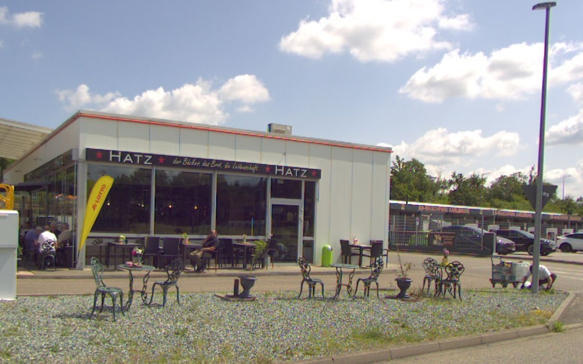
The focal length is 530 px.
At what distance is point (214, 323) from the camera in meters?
7.39

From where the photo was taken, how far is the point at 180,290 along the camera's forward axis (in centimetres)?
1007

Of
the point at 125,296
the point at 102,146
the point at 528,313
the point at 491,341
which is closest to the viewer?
the point at 491,341

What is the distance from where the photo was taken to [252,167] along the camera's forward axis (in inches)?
703

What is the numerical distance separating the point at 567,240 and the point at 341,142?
111 feet

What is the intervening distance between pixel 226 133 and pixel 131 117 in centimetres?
331

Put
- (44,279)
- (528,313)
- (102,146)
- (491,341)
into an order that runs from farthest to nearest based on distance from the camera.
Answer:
(102,146)
(44,279)
(528,313)
(491,341)

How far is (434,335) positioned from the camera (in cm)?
791

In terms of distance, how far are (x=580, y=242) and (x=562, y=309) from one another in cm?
3784

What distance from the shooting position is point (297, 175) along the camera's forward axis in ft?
62.9

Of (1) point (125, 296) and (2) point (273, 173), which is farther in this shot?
(2) point (273, 173)

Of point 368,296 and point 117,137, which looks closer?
point 368,296

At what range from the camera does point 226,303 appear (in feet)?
29.6

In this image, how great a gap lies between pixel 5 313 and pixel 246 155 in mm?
11688

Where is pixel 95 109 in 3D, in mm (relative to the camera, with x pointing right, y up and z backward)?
(-5671, 2053, -14942)

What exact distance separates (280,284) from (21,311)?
7.31 metres

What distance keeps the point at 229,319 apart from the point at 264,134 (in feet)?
36.8

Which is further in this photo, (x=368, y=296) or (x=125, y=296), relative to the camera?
(x=368, y=296)

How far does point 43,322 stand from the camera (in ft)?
21.4

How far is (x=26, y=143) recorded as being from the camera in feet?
80.7

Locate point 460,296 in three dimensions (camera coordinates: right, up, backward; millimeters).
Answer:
(3592, -2416, -12038)

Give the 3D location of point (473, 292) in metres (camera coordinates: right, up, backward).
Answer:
(4.22, -2.54, -13.17)

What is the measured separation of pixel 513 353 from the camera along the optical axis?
7.46 metres
